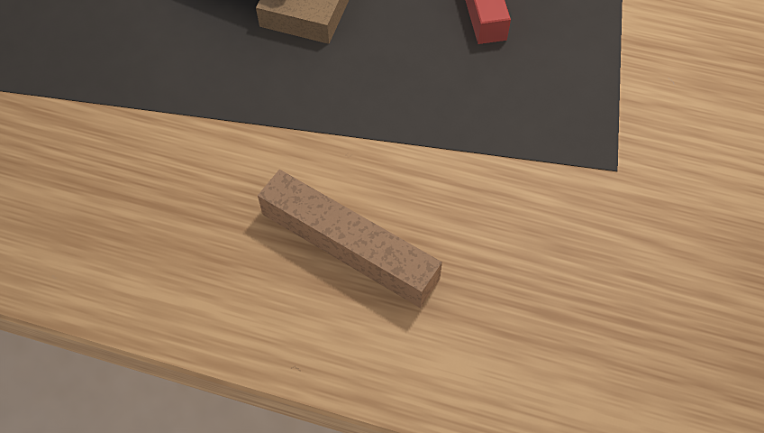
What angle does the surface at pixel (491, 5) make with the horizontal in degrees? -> 0
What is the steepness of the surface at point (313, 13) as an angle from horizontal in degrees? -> 0
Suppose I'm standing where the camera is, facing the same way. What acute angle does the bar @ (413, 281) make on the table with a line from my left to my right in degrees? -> 33
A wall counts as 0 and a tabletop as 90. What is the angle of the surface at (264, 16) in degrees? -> 0
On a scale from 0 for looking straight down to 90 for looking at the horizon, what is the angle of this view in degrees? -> 29
